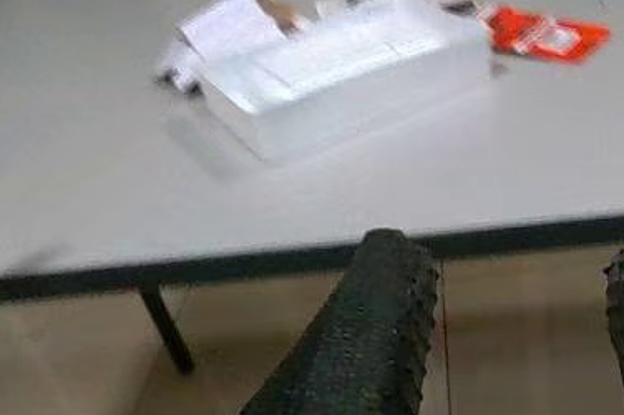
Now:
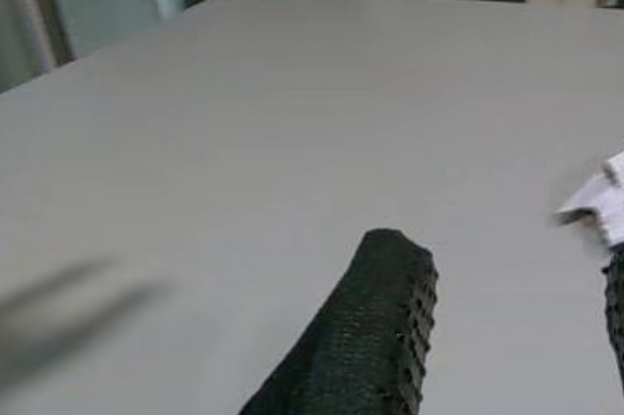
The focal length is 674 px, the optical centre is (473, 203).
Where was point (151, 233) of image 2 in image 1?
out of view
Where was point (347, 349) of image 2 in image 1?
on the gripper
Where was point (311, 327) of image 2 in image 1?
on the gripper
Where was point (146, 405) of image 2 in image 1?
out of view
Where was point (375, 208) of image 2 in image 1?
[7, 106]
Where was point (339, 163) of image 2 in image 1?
out of view
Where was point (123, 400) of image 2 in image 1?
out of view
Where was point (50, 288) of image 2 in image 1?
out of view
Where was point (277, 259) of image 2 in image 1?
out of view
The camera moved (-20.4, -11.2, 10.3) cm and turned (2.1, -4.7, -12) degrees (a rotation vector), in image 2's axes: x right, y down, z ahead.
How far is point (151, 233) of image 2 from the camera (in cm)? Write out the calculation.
Match in image 1: out of view, so can't triangulate
Depth by eye ≈ 35.2 cm
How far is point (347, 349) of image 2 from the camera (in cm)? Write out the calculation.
Match in image 1: it moves with the camera, so can't triangulate
Depth by eye ≈ 6.8 cm
